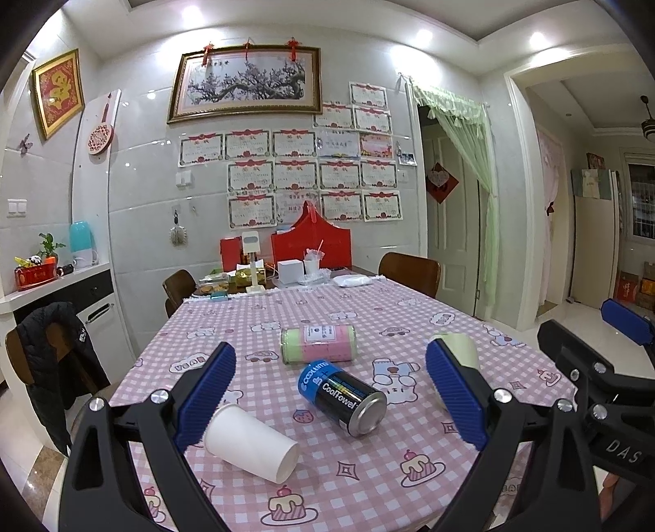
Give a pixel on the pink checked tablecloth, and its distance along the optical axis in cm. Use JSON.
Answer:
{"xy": [348, 483], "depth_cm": 19.7}

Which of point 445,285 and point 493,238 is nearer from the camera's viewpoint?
point 493,238

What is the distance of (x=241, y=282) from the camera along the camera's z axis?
1021 mm

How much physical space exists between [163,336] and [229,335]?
19.0cm

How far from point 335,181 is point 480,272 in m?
1.694

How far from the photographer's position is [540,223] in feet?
5.427

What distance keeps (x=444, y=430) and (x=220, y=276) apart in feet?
3.287

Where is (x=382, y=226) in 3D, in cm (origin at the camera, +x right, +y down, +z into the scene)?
(35.6, -31.3, 163.7)

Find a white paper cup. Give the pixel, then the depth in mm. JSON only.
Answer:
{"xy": [252, 444], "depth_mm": 199}

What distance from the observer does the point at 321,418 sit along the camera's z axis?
1.006 ft

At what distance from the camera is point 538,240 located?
1.680 meters

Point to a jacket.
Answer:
[49,360]

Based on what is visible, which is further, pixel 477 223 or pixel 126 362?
pixel 477 223

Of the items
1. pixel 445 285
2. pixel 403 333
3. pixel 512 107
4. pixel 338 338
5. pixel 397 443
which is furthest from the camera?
pixel 445 285

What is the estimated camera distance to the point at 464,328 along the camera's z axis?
0.537 meters

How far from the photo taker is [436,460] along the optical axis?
21.0cm

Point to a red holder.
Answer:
[311,245]

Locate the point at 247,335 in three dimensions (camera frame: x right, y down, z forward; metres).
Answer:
(-0.201, 0.151, 0.583)

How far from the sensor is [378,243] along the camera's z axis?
1.644m

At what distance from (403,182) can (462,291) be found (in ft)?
4.546

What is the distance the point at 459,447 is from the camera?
0.221m
